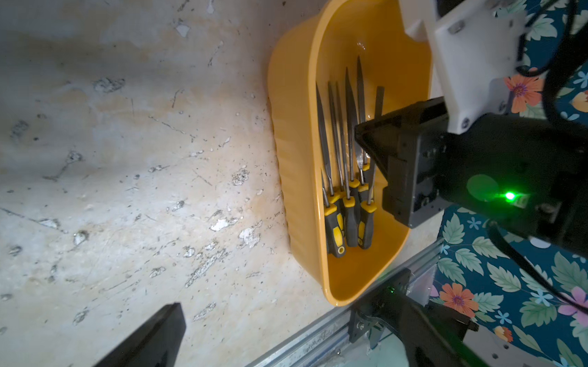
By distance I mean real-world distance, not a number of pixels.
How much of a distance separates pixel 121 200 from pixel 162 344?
0.335 feet

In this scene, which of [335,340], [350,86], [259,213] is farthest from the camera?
[335,340]

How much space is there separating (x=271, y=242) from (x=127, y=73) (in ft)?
0.554

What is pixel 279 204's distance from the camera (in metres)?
0.230

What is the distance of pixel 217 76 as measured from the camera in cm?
16.6

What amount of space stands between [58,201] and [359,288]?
24.1cm

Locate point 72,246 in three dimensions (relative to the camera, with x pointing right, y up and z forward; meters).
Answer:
(-0.130, -0.035, 0.139)

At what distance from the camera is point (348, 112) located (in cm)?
25.0

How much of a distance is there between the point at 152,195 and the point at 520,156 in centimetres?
20.6

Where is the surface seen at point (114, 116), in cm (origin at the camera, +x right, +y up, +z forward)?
(-10.3, 3.6, 13.6)

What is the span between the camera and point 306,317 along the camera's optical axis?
0.310 m

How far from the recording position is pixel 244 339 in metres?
0.248

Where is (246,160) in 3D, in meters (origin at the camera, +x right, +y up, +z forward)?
(-0.040, 0.018, 0.195)

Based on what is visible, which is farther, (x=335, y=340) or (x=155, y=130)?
(x=335, y=340)

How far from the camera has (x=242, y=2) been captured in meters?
0.164

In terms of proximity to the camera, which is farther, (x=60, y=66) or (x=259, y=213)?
(x=259, y=213)

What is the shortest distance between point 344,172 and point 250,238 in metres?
0.121

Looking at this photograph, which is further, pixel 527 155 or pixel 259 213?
pixel 259 213

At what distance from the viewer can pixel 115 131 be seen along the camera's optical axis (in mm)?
138

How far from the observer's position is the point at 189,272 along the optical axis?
0.617ft

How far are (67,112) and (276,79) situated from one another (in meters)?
0.122

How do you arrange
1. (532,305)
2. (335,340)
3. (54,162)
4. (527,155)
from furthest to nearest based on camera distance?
(532,305)
(335,340)
(54,162)
(527,155)

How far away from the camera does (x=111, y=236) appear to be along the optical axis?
5.88 inches
